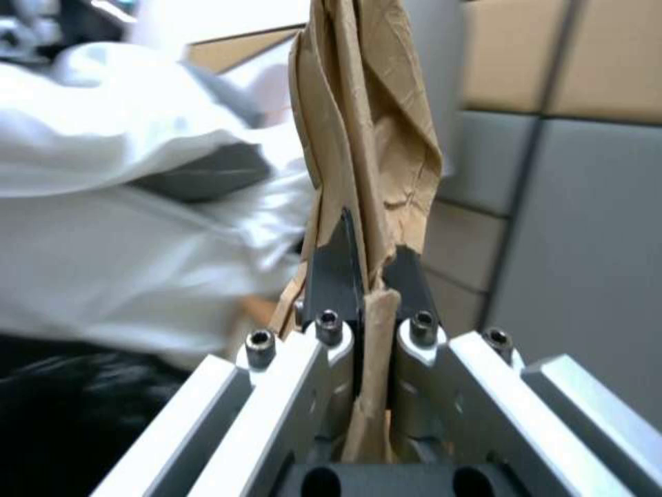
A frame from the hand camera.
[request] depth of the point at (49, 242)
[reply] 50.3 cm
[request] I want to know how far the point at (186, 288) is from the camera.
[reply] 66.6 cm
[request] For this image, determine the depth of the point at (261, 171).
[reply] 83.2 cm
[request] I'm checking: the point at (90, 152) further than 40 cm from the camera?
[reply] yes
